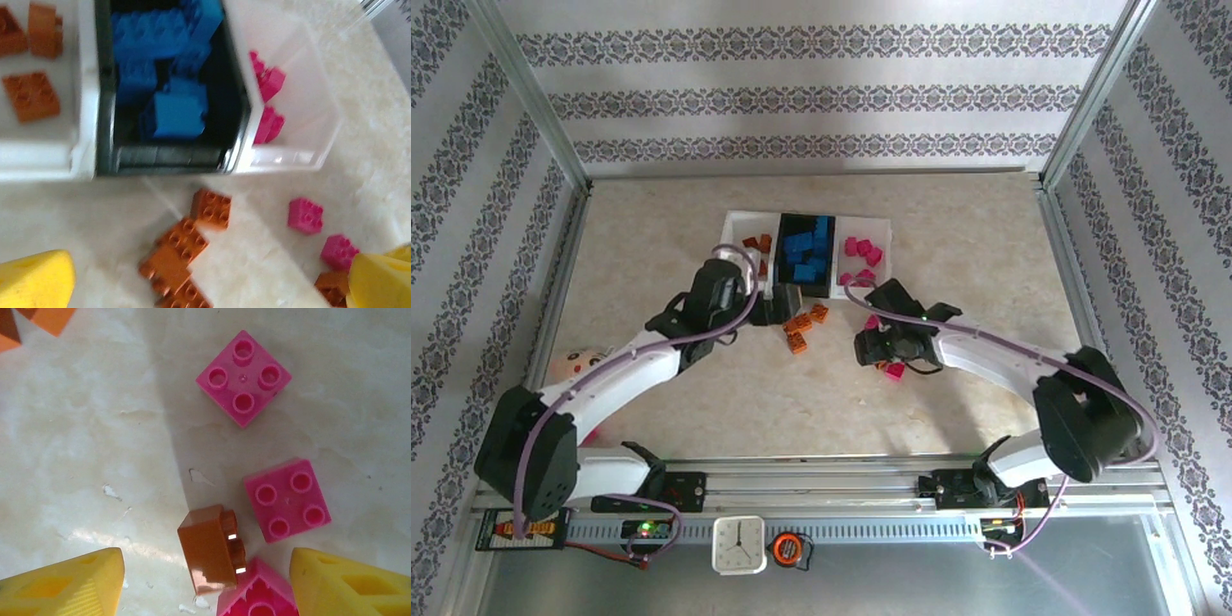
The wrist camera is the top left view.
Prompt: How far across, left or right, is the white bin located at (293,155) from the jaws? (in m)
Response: Right by 0.085 m.

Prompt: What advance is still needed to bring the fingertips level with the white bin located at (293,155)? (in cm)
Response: 19.6 cm.

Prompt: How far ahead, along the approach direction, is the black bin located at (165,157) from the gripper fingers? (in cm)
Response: 13.5 cm.

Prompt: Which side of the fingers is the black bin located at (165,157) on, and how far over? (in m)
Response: Left by 0.038 m.

